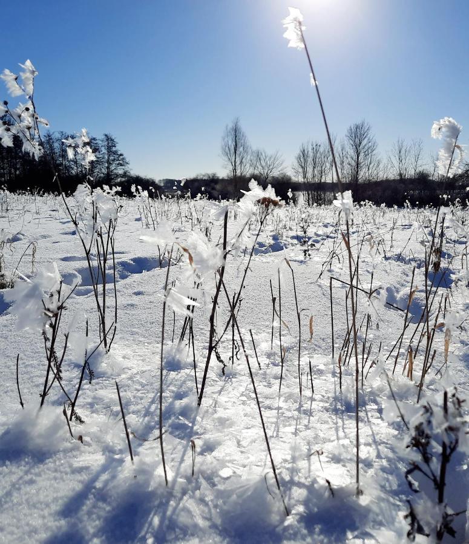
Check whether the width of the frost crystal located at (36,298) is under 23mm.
no

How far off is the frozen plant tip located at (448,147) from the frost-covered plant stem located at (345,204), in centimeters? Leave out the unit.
16.2

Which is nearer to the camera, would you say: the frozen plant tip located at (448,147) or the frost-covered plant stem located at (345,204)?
frost-covered plant stem

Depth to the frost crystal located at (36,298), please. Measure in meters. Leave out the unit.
0.356

